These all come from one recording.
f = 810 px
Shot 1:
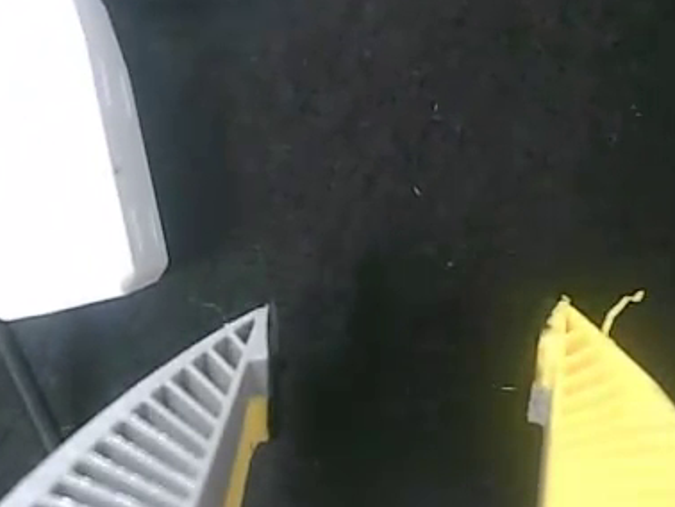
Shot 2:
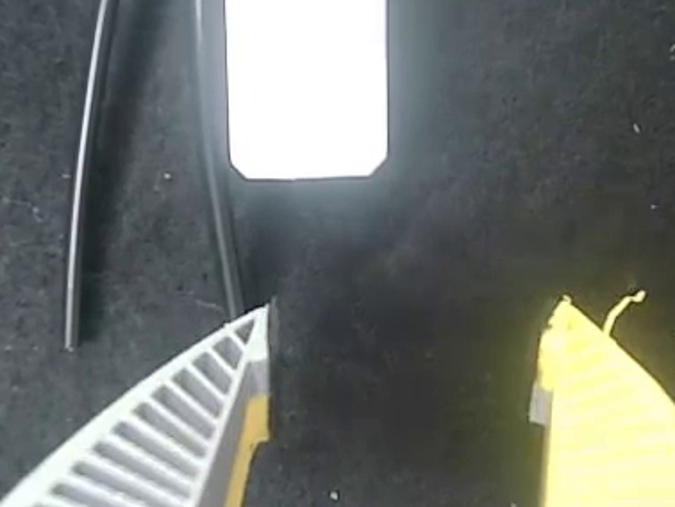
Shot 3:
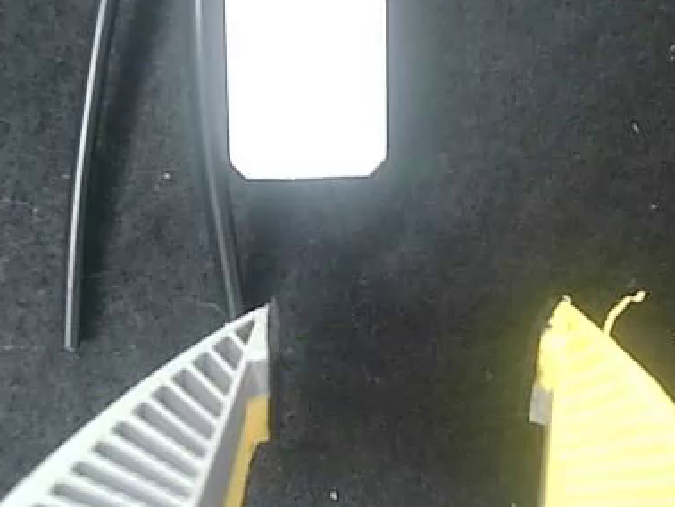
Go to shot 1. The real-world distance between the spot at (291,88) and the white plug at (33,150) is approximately five centimetres.
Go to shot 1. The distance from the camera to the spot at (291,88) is fourteen centimetres.
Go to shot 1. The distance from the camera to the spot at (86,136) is eleven centimetres.
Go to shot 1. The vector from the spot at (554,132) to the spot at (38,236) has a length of eight centimetres.
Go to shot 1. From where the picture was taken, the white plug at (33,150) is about eleven centimetres away.
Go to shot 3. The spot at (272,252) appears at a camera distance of fourteen centimetres.
